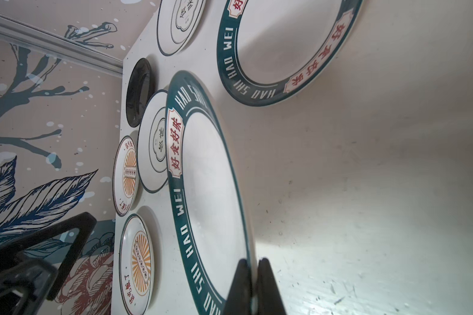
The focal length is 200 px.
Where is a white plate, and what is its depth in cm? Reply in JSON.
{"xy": [151, 153], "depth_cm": 41.6}
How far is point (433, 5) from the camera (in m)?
0.134
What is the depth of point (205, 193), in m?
0.174
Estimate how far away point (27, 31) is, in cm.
52.0
